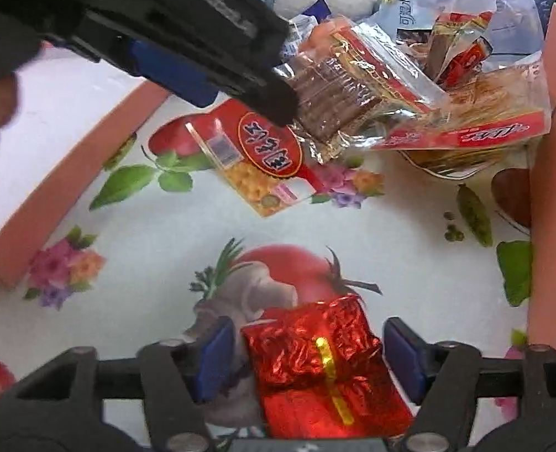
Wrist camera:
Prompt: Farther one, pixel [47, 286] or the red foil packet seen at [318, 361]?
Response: pixel [47, 286]

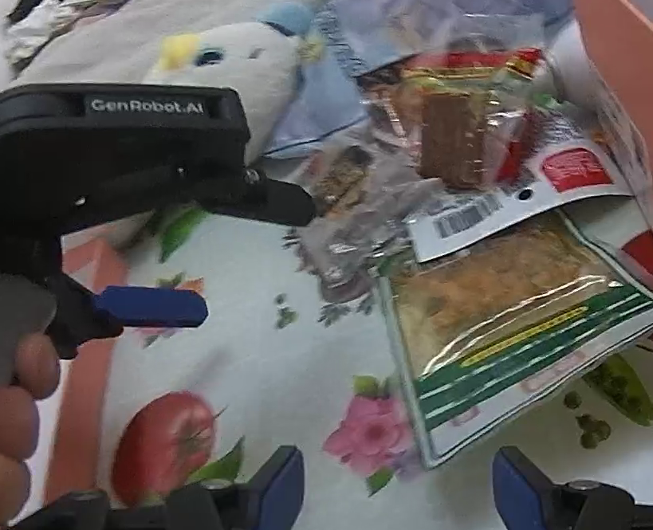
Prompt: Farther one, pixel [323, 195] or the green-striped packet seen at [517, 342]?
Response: pixel [323, 195]

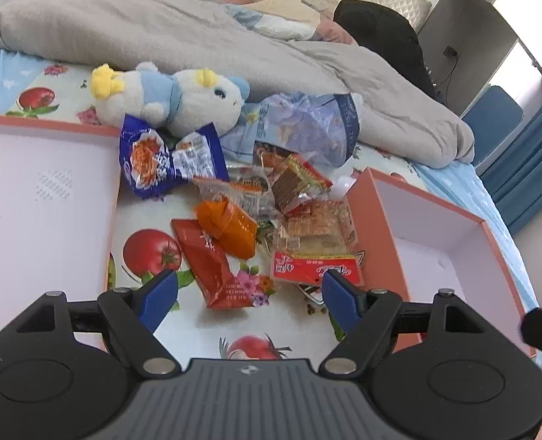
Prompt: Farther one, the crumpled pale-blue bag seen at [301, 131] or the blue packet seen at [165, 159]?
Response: crumpled pale-blue bag

